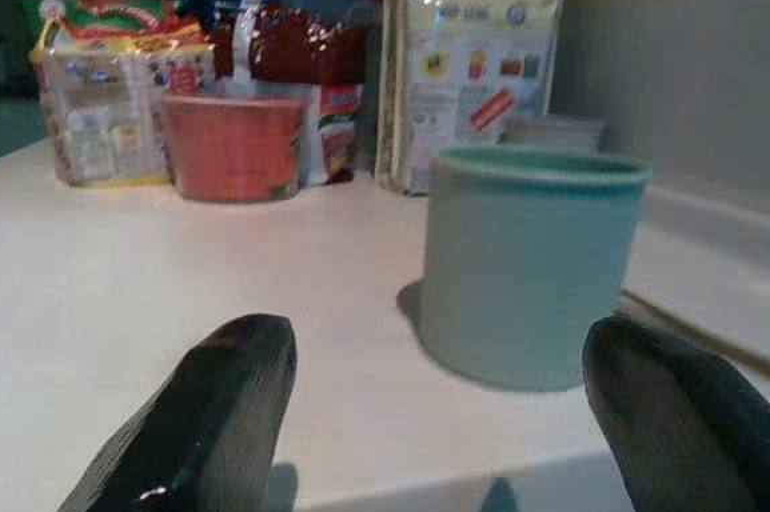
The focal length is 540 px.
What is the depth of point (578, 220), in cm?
17.6
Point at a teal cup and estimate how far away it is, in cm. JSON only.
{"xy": [529, 264], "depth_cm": 18.4}
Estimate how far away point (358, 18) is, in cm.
57.1
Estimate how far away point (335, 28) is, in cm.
52.7
